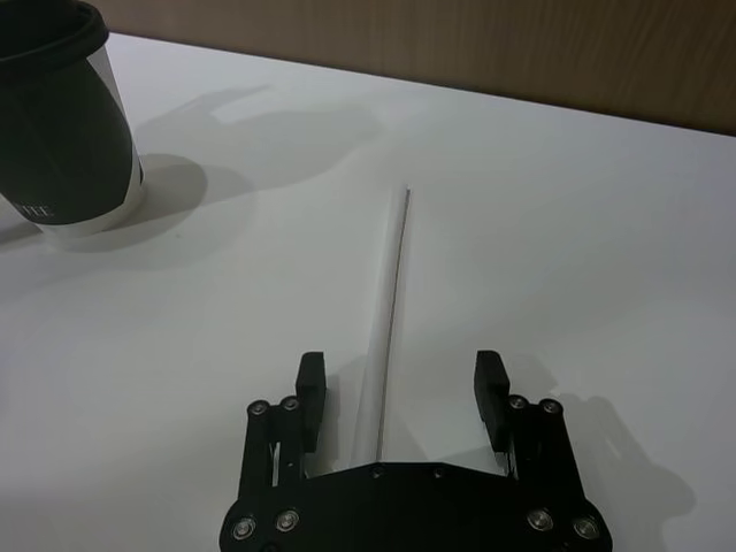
- For this image, is pixel <171, 384> less than 30cm away from the camera?
- Yep.
- Given the straw seen at <388, 289> and pixel <688, 531>, return the one farther from the camera.
- The straw seen at <388, 289>.
- What distance is pixel <638, 507> from the camera at?
- 15.8cm.
- am i right that pixel <46, 138> is further from camera than pixel <474, 416>
- Yep.
- Please give distance of the straw seen at <388, 289> from pixel <449, 68>.
- 22.5cm.
- Can you tell if pixel <449, 68> is closer to the camera than pixel <291, 373>?
- Nope.
- How much distance lies between pixel <171, 384> and pixel <688, 531>, point to point?
- 19.1cm.
